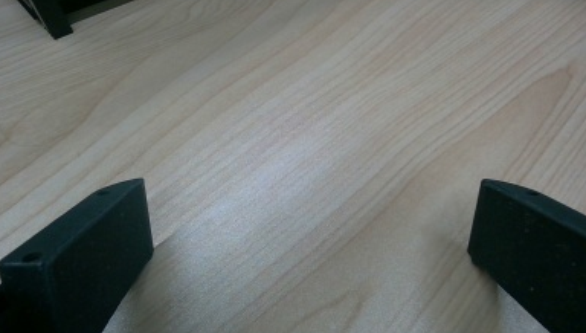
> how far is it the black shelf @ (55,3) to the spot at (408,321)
About 167 millimetres apart.
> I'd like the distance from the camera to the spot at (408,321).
That's 74 millimetres.
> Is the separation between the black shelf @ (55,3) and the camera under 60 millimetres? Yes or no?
No.
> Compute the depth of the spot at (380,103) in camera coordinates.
Roughly 116 millimetres from the viewpoint.
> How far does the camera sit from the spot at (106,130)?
That's 105 millimetres.
